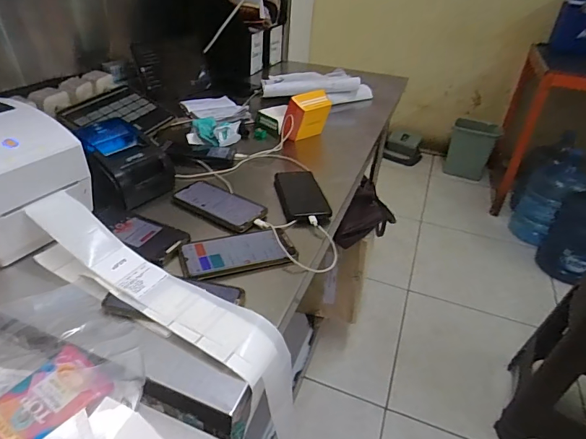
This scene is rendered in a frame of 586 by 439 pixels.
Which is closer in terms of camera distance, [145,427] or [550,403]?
[145,427]

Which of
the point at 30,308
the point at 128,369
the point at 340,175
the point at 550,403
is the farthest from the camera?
the point at 550,403

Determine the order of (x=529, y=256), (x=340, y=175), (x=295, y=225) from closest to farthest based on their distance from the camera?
(x=295, y=225) < (x=340, y=175) < (x=529, y=256)

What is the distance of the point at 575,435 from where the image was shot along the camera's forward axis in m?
1.14

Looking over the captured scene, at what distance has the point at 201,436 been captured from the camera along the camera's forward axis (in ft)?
1.36

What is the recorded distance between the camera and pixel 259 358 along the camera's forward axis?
1.549 ft

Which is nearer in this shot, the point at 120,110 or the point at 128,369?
the point at 128,369

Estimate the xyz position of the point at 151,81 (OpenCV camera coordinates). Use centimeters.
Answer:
(-41.8, -40.5, 116.8)

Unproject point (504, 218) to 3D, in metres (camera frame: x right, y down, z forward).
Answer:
(1.188, -0.006, 2.362)

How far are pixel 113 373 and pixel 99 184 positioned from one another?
35.6 cm

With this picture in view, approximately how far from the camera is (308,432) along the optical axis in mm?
1165

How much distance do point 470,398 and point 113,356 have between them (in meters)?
1.28

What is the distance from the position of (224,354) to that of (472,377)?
4.011ft

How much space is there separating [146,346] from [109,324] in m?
0.06

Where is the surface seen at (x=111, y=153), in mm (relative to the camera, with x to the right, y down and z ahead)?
(-324, -118, 702)

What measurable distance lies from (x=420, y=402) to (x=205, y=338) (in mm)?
1158

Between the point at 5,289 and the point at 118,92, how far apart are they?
2.141 ft

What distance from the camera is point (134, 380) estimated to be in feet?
1.41

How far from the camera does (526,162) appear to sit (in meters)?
2.22

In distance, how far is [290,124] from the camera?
950 millimetres

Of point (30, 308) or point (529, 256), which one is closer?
point (30, 308)

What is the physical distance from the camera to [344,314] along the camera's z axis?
1.36m

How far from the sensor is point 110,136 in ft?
2.42
